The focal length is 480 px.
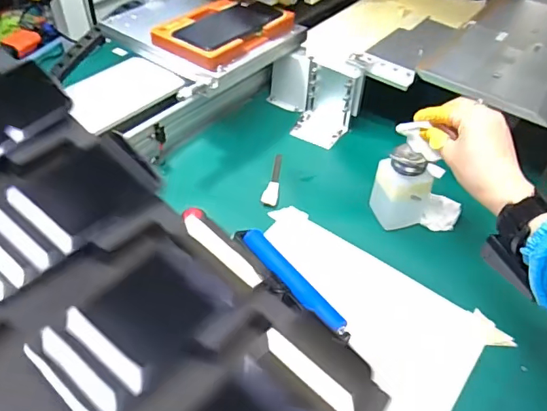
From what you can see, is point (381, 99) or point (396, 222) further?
point (381, 99)

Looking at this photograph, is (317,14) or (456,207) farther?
(317,14)

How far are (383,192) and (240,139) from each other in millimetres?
248

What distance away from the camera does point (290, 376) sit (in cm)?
34.8

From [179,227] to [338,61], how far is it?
40.2cm

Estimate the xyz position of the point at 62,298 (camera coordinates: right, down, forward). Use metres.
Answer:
(-0.158, 0.070, 0.362)

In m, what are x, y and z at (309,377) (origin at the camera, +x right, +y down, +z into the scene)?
(0.026, 0.124, 0.348)

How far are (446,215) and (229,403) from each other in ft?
1.317

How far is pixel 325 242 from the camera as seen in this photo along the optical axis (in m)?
0.588

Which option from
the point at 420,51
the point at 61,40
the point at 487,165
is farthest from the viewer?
the point at 61,40

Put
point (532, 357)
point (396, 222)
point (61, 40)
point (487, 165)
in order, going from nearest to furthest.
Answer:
point (487, 165) → point (532, 357) → point (396, 222) → point (61, 40)

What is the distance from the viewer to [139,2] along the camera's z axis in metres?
0.794

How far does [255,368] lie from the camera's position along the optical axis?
349 millimetres

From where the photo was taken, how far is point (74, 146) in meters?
0.430

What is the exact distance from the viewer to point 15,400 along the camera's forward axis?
1.011 feet

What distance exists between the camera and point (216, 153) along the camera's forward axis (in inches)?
27.78

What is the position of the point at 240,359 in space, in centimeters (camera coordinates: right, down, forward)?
(-2.4, 11.2, 35.1)

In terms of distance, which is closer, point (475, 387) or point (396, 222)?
point (475, 387)

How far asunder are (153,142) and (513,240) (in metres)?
0.459

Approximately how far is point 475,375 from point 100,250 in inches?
14.91

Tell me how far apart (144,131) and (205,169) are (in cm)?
9.5

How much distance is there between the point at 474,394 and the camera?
0.471 m

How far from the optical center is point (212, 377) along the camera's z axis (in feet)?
1.114
